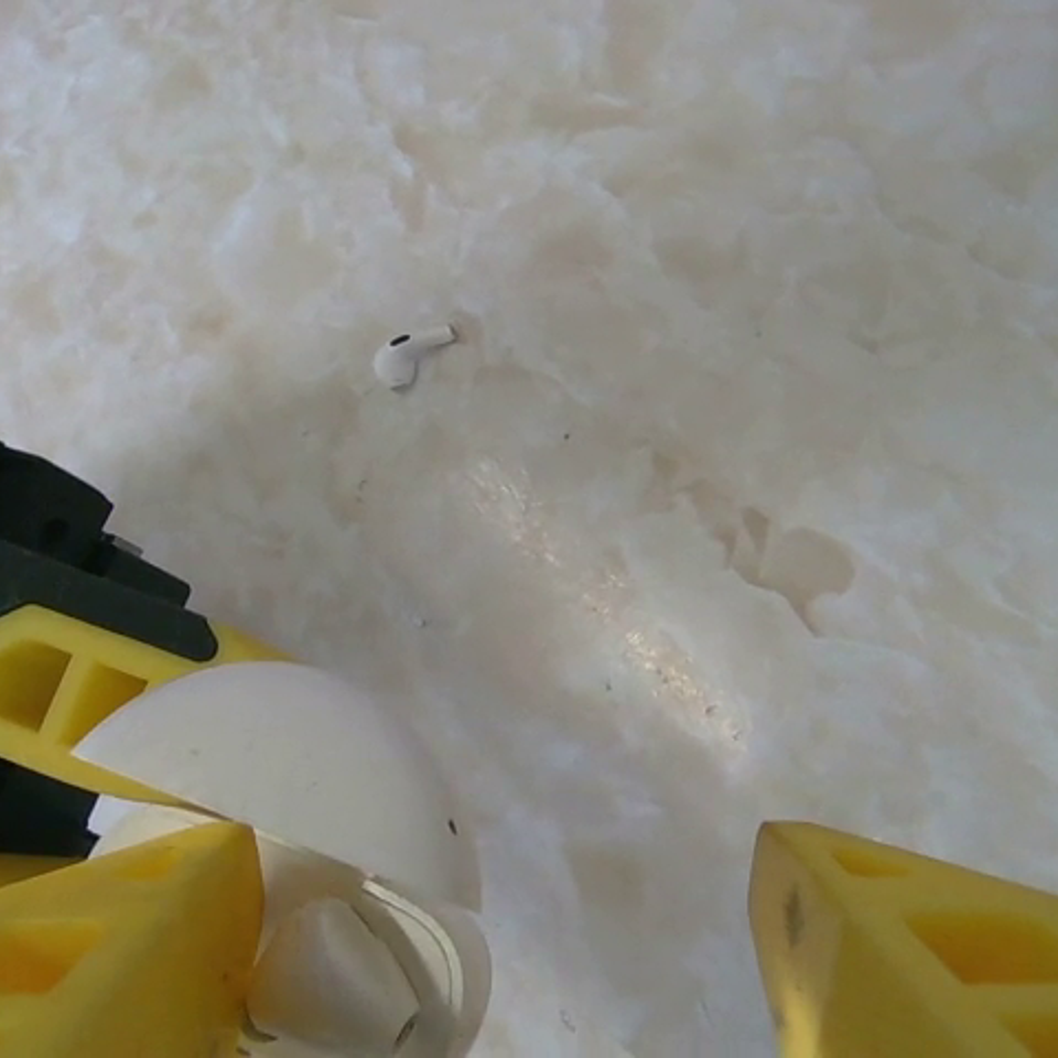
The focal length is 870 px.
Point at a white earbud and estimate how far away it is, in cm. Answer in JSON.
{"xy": [411, 355], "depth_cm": 32.6}
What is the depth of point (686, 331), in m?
0.303
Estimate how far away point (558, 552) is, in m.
0.300
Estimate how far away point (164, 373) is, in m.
0.370
